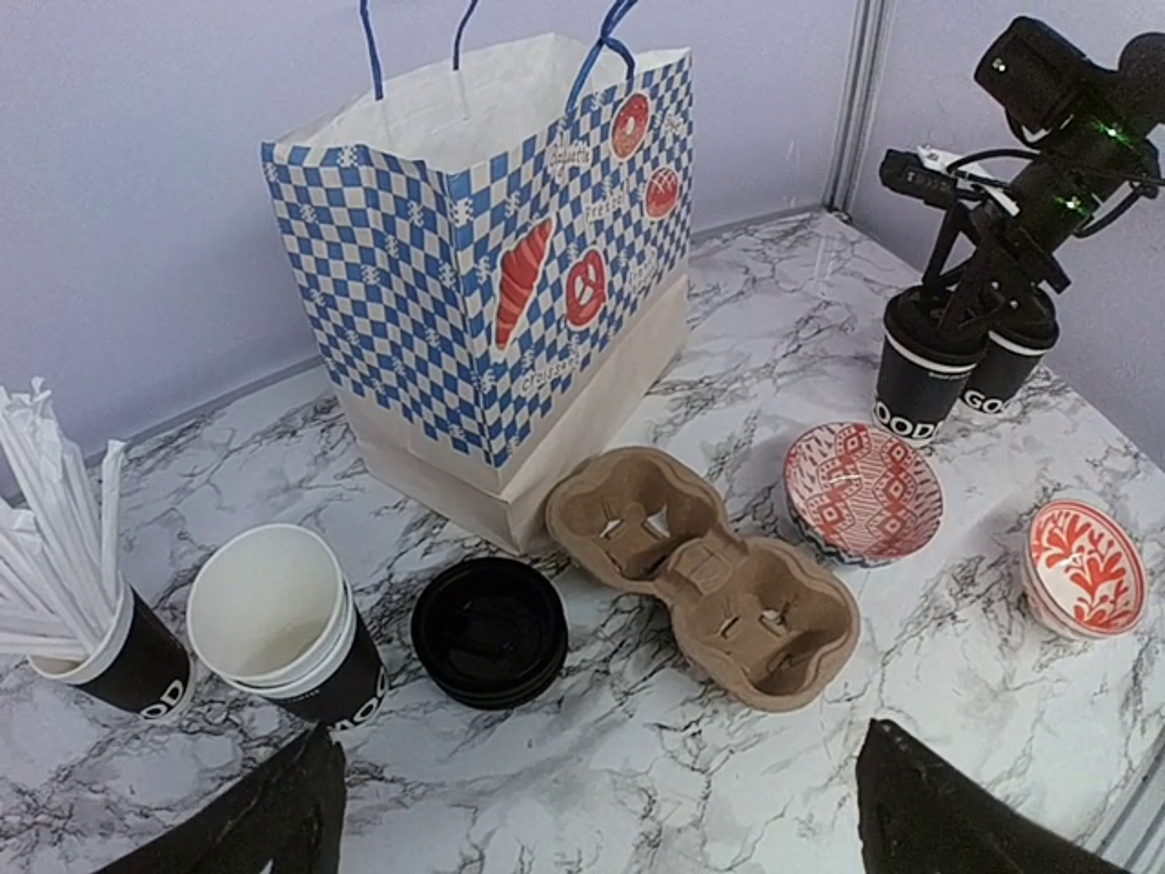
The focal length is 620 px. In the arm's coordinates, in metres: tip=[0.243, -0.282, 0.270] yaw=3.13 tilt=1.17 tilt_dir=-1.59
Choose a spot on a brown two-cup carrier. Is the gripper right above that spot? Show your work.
Brown two-cup carrier: pixel (761, 618)
Spot straight below the gripper: (598, 864)
Gap right in the picture ≈ 0.110 m
Gap up in the picture ≈ 0.152 m
Picture right, in the arm's axes = (cos(yaw), sin(yaw)) = (cos(3.13), sin(3.13)) = (-1.000, 0.012)
Picture up, in the arm's axes = (-sin(yaw), cos(yaw)) = (-0.012, -1.000)
Move = gap right × picture right + gap up × picture up = 0.110 × (-1.000, 0.012) + 0.152 × (-0.012, -1.000) = (-0.112, -0.151) m
New position = tip + move = (0.243, -0.282) + (-0.112, -0.151) = (0.131, -0.433) m
Distance to move = √((-0.112)² + (-0.151)²) = 0.188 m
Lined up (within 0.02 m)? 0.188 ≥ 0.02, so no
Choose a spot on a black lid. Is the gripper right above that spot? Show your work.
Black lid: pixel (486, 619)
Spot straight below the gripper: (598, 864)
Gap right in the picture ≈ -0.066 m
Gap up in the picture ≈ 0.143 m
Picture right, in the arm's axes = (cos(yaw), sin(yaw)) = (cos(3.13), sin(3.13)) = (-1.000, 0.012)
Picture up, in the arm's axes = (-sin(yaw), cos(yaw)) = (-0.012, -1.000)
Move = gap right × picture right + gap up × picture up = -0.066 × (-1.000, 0.012) + 0.143 × (-0.012, -1.000) = (0.064, -0.144) m
New position = tip + move = (0.243, -0.282) + (0.064, -0.144) = (0.307, -0.426) m
Distance to move = √(0.064² + (-0.144)²) = 0.158 m
Lined up (within 0.02 m)? 0.158 ≥ 0.02, so no
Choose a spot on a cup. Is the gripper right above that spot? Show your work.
Cup: pixel (277, 627)
Spot straight below the gripper: (598, 864)
Gap right in the picture ≈ -0.172 m
Gap up in the picture ≈ 0.104 m
Picture right, in the arm's axes = (cos(yaw), sin(yaw)) = (cos(3.13), sin(3.13)) = (-1.000, 0.012)
Picture up, in the arm's axes = (-sin(yaw), cos(yaw)) = (-0.012, -1.000)
Move = gap right × picture right + gap up × picture up = -0.172 × (-1.000, 0.012) + 0.104 × (-0.012, -1.000) = (0.171, -0.106) m
New position = tip + move = (0.243, -0.282) + (0.171, -0.106) = (0.414, -0.388) m
Distance to move = √(0.171² + (-0.106)²) = 0.201 m
Lined up (within 0.02 m)? 0.201 ≥ 0.02, so no
